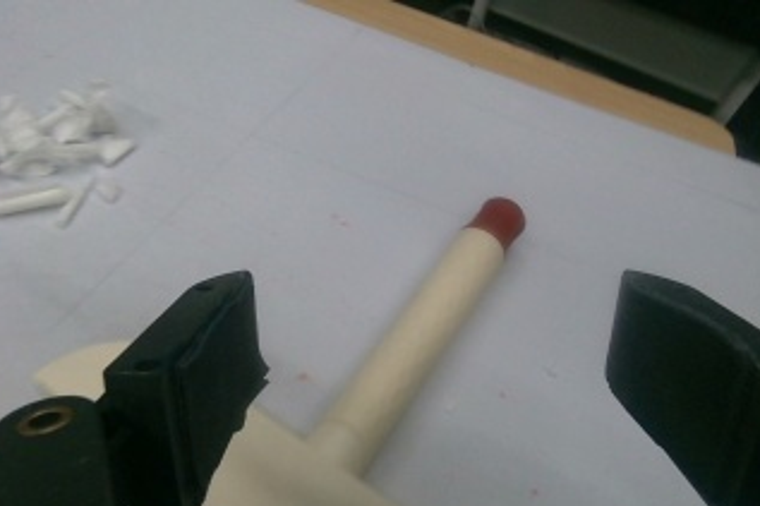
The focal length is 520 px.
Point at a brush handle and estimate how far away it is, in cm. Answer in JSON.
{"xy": [353, 430], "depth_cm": 17.1}
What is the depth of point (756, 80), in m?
1.330
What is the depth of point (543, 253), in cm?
24.8
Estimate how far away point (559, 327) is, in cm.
22.1
